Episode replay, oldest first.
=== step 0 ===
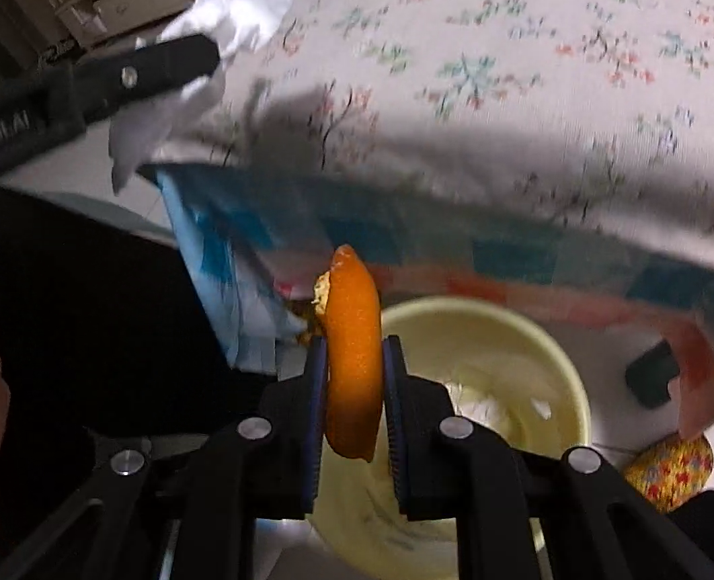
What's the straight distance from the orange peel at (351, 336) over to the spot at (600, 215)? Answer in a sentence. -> I get 0.128 m.
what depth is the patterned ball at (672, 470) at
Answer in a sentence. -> Its depth is about 0.330 m.
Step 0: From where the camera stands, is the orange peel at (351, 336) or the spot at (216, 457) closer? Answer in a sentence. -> It looks like the spot at (216, 457) is nearer.
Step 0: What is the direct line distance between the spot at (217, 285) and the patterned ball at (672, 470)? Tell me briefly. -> Roughly 0.526 m in a straight line.
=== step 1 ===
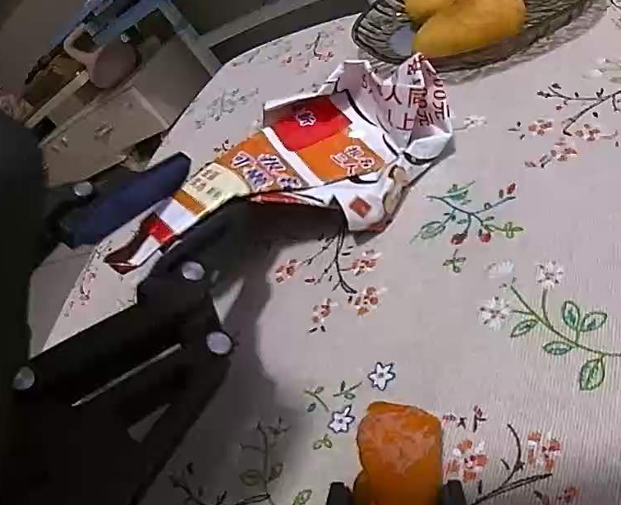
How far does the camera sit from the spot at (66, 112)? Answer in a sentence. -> The camera is 1.688 m from the spot at (66, 112).
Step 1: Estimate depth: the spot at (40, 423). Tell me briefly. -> 0.093 m, roughly.
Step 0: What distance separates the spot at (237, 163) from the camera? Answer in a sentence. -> Its depth is about 0.247 m.
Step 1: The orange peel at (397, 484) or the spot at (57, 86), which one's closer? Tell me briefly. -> The orange peel at (397, 484), by the look of it.
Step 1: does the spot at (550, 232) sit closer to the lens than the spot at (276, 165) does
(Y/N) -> Y
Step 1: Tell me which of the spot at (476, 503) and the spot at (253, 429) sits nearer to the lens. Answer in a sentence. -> The spot at (476, 503) sits closer.
